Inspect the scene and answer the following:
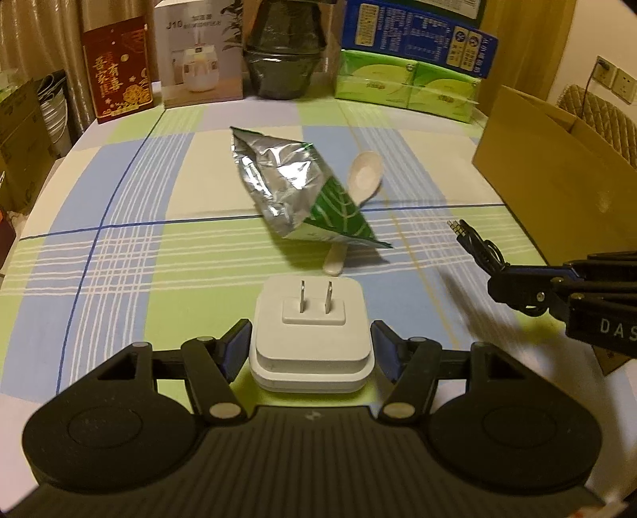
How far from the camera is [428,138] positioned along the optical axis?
0.402 meters

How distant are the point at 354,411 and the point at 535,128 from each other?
0.344 m

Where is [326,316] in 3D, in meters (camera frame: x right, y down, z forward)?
(0.006, 0.030, 0.137)

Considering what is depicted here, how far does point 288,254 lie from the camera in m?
0.236

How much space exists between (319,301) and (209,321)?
9.0cm

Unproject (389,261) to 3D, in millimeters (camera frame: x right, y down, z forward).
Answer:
(63, 6, 240)

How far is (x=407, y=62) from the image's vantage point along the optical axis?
39.8 centimetres

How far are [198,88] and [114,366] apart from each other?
450mm

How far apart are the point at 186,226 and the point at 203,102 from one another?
28.4cm

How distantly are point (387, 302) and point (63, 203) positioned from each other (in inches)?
14.07

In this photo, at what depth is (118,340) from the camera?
0.557 feet

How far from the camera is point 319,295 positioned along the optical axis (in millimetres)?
150

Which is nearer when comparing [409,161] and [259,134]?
[259,134]

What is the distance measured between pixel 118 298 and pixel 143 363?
151mm

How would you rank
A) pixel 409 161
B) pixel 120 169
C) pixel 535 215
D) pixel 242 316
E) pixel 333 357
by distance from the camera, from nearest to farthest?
1. pixel 333 357
2. pixel 242 316
3. pixel 535 215
4. pixel 120 169
5. pixel 409 161

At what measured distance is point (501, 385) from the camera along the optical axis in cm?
6.1

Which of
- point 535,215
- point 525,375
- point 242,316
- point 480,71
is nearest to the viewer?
point 525,375

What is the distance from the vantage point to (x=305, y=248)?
0.241 metres

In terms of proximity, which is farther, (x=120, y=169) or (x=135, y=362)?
(x=120, y=169)

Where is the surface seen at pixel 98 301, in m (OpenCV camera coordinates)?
(-0.168, 0.037, 0.186)

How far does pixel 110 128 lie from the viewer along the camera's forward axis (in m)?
0.358

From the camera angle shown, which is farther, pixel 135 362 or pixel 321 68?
pixel 321 68

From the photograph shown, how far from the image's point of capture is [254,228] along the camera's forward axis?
0.250 metres
